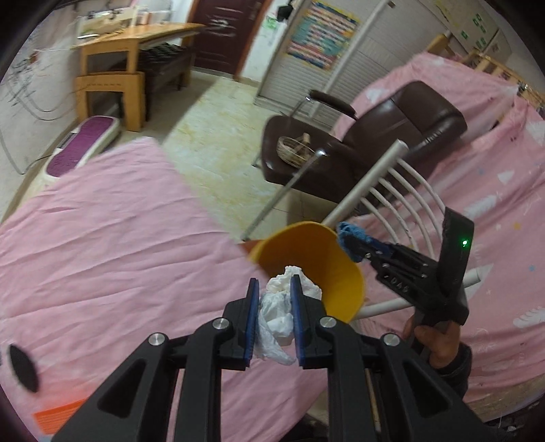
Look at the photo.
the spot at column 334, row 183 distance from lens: 33.7 inches
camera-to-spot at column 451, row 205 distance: 24.0 inches
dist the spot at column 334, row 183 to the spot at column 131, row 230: 32.2 inches
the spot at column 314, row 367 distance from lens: 2.6 inches
